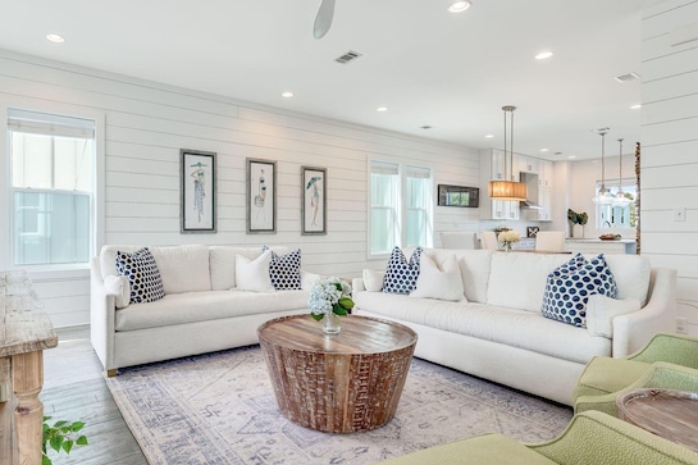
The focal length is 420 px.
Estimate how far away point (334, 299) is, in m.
2.645
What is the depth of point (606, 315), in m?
2.516
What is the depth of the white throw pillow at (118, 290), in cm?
335.1
